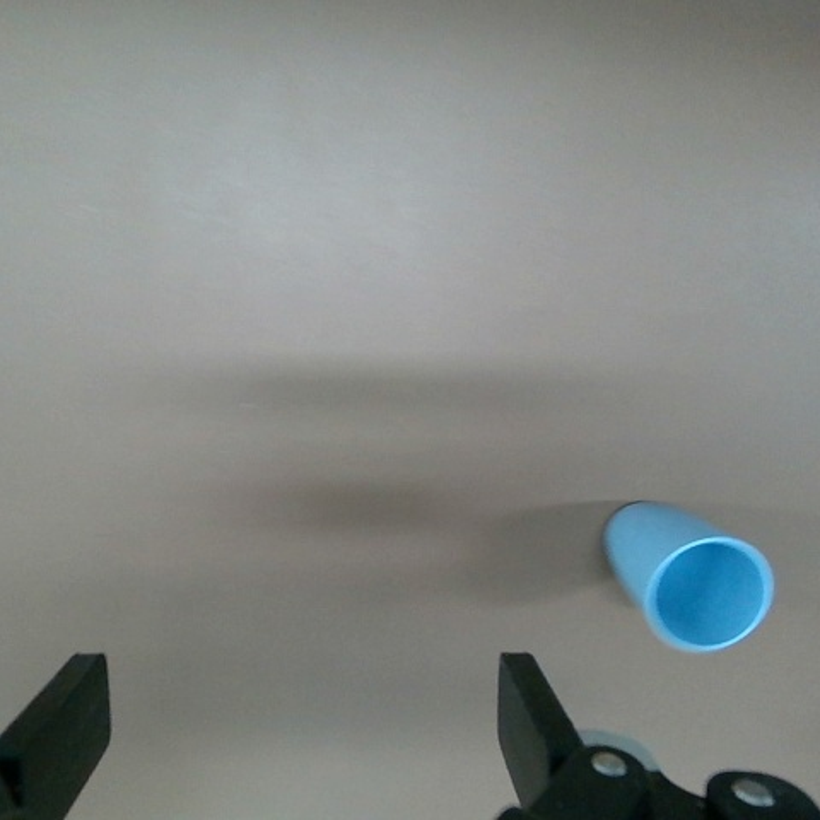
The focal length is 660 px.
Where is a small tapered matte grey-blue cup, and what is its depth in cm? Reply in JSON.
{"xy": [701, 581], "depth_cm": 45.8}
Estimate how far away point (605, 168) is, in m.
0.441
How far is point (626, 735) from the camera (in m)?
0.551
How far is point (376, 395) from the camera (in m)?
0.479
